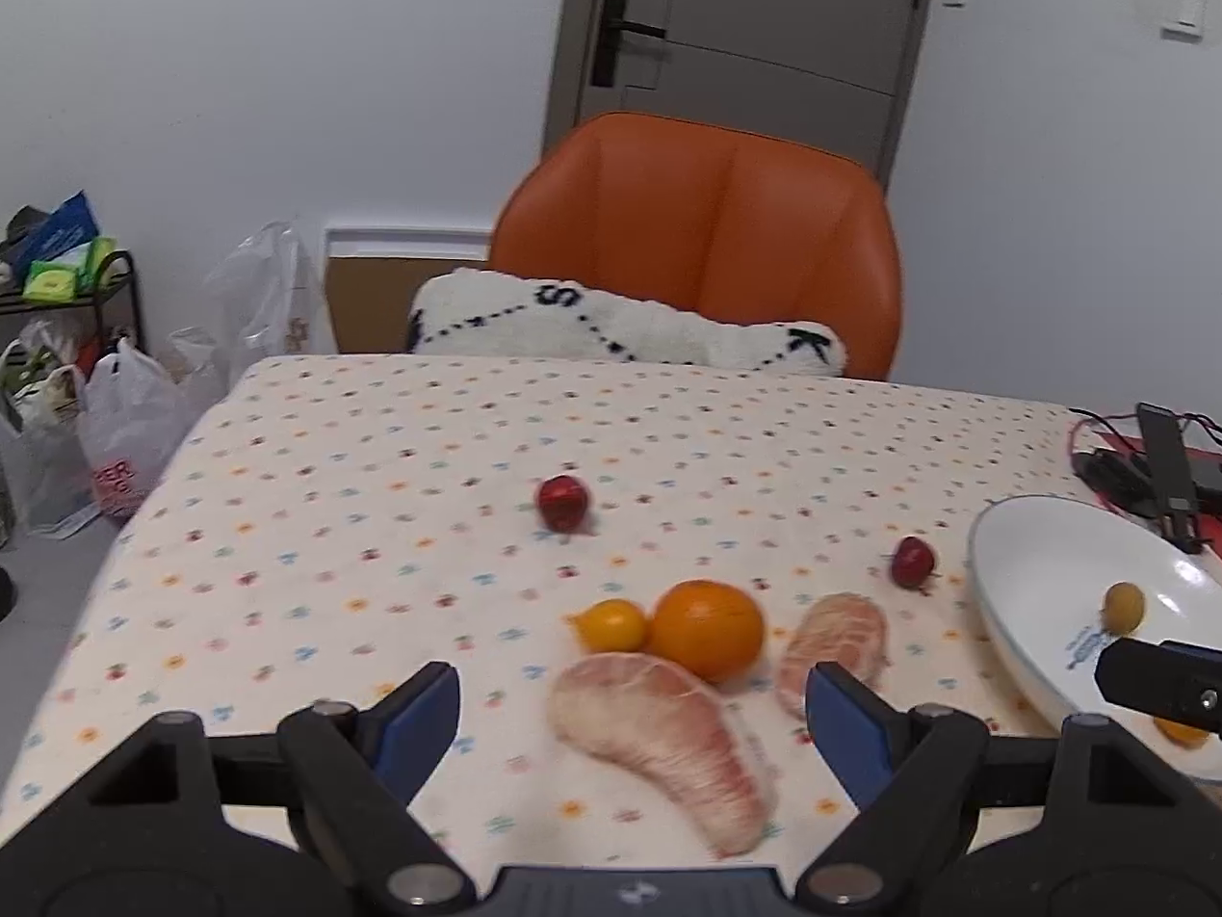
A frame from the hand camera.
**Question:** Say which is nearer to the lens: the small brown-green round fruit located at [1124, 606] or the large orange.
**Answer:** The large orange is closest.

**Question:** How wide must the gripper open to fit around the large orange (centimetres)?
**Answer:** Around 4.3 cm across.

